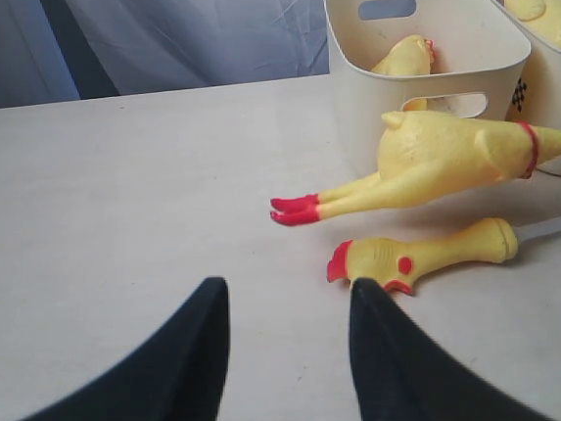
In camera coordinates, pixel (64, 76) has a depth of 107 cm.
The distance from the camera to pixel (298, 156) is 58 cm.
When pixel (52, 119) and the table near (121, 195) are compared by camera distance, the farther is pixel (52, 119).
The distance separating pixel (298, 156) and the table near (121, 195) is roughly 21 cm.
For pixel (479, 191) versus pixel (332, 135), the deeper object is pixel (332, 135).
The vector from pixel (332, 135) to pixel (64, 76) has a length of 74 cm.
